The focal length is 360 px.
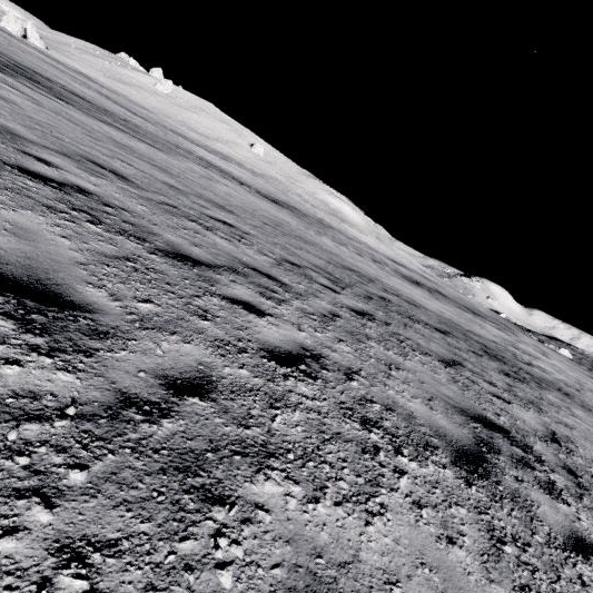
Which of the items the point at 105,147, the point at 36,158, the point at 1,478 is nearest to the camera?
the point at 1,478

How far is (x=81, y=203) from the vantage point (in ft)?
15.2

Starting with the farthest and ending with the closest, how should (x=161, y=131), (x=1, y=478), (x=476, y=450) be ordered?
1. (x=161, y=131)
2. (x=476, y=450)
3. (x=1, y=478)

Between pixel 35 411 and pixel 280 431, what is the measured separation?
4.78 feet

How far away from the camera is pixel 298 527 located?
1894 millimetres

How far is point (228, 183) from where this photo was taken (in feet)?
72.0

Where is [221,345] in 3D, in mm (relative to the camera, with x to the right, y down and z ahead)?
(-665, 431, 3198)

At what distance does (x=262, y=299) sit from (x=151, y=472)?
3.31 meters

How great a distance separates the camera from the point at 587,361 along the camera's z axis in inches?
3001

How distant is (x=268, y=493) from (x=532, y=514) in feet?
9.59

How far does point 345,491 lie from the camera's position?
7.66 feet

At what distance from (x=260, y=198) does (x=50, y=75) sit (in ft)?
64.3

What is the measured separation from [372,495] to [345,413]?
882 mm

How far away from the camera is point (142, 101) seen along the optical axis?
63020 mm

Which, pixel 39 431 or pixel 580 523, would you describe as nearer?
pixel 39 431

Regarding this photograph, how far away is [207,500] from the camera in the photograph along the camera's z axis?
1.76 m

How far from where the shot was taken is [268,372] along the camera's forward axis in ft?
10.5

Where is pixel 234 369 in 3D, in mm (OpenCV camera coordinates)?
(-509, 595, 2939)

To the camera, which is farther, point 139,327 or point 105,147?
point 105,147

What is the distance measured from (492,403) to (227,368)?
5.61 m

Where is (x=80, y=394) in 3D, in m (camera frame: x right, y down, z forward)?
(-1.15, 0.52, 1.92)

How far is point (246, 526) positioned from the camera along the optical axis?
174 cm

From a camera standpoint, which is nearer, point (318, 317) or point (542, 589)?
point (542, 589)
